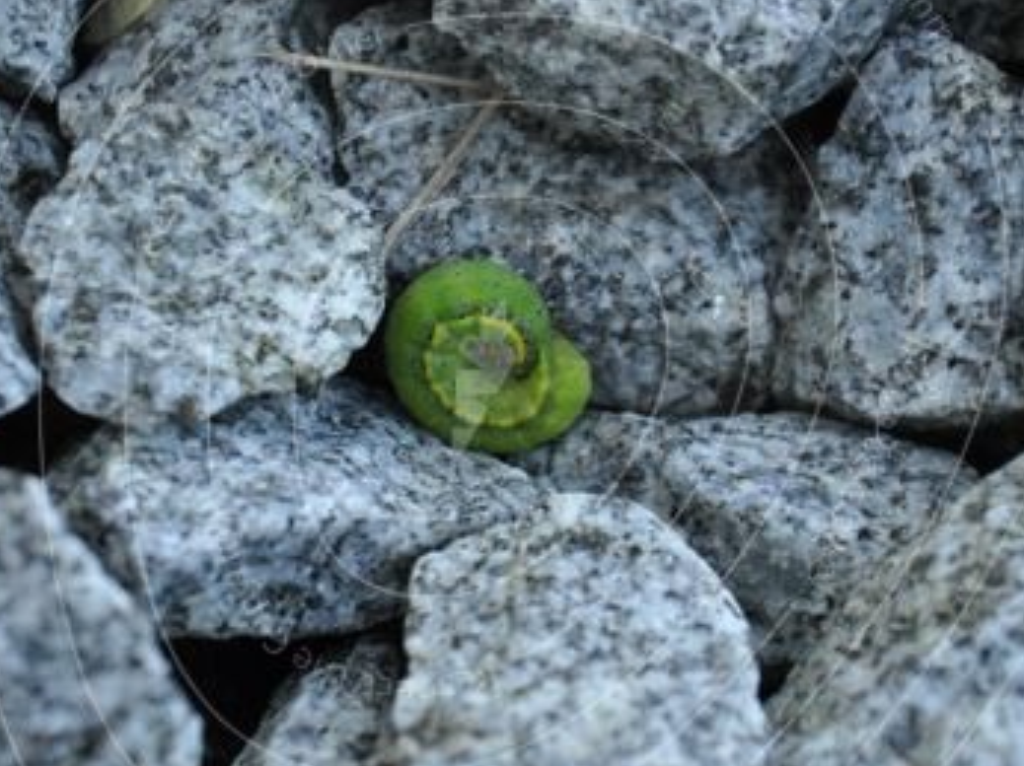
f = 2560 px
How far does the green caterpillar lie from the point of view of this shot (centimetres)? 31.7 cm
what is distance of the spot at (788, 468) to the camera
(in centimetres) 31.5 cm
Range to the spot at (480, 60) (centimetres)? 31.9 cm
